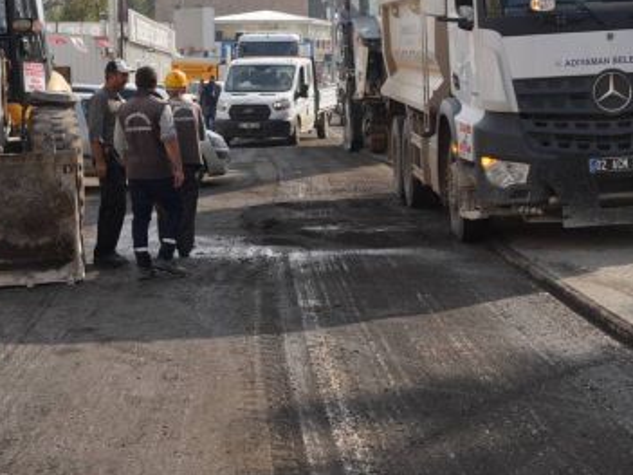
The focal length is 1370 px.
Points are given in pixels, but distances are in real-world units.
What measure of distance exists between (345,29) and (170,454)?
24554mm

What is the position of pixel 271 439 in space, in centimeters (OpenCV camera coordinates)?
(-22, 98, 673)

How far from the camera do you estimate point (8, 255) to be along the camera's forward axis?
11507 mm

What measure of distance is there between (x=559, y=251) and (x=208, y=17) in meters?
44.4

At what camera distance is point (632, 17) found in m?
12.6

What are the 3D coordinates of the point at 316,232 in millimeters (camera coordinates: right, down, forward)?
(1, -62, 15423)

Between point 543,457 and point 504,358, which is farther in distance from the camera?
point 504,358

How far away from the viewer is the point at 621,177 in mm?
12810

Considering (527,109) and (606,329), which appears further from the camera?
(527,109)

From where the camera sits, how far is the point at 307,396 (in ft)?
25.0

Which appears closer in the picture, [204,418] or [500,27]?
[204,418]

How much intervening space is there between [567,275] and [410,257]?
2.05m

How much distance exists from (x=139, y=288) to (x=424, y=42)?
6094 millimetres

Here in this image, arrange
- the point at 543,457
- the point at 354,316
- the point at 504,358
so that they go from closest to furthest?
the point at 543,457 < the point at 504,358 < the point at 354,316

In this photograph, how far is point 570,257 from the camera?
12.6m

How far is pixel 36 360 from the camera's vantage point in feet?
28.8

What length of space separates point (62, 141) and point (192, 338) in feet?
13.2

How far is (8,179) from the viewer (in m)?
11.5

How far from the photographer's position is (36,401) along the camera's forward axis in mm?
7661

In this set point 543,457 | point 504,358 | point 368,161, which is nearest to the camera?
point 543,457

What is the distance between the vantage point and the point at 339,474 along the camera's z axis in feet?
20.1

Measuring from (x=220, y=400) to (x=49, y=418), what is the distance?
36.5 inches

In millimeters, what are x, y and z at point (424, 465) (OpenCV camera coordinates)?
(489, 1025, 6228)
